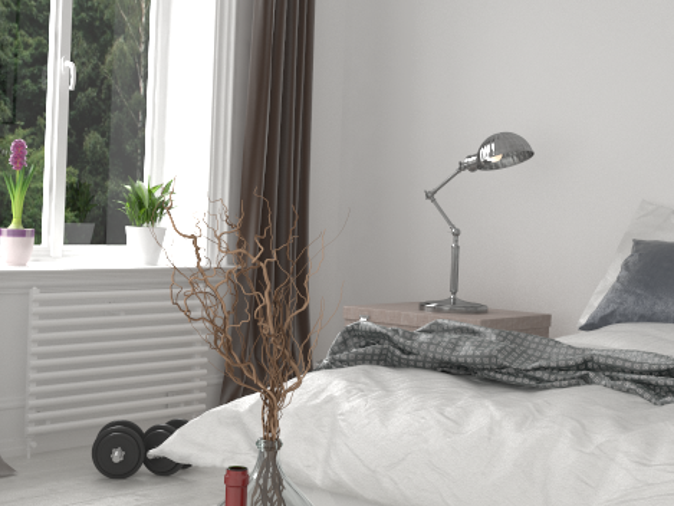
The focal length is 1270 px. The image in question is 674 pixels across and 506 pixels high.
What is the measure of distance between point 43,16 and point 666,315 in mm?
2667

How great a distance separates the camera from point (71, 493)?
13.4 feet

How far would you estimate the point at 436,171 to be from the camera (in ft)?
18.5

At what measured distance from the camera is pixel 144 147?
18.1ft

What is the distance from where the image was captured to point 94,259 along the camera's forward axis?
17.3 feet

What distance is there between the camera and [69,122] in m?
5.19

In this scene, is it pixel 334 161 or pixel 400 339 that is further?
pixel 334 161

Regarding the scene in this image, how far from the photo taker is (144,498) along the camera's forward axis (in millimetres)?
4050

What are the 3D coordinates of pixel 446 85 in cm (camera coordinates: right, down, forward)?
(48, -74, 561)

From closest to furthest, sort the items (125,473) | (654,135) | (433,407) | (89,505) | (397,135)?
(433,407) → (89,505) → (125,473) → (654,135) → (397,135)

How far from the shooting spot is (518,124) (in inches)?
212

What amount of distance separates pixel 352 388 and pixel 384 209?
2.78 meters

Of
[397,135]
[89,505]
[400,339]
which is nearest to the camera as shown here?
[400,339]

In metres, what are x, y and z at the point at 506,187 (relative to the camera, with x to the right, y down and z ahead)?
(0.72, -0.28, 5.41)

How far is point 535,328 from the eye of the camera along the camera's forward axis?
497cm

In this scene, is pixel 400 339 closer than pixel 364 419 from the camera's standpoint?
No

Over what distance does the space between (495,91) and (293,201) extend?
0.99 meters

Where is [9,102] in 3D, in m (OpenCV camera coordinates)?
(-1.28, -0.59, 4.96)

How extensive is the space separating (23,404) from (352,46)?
234cm

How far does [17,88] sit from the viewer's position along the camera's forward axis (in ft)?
16.3

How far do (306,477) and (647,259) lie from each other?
189 cm

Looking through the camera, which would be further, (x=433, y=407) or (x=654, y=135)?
(x=654, y=135)

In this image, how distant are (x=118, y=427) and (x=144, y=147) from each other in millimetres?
1604
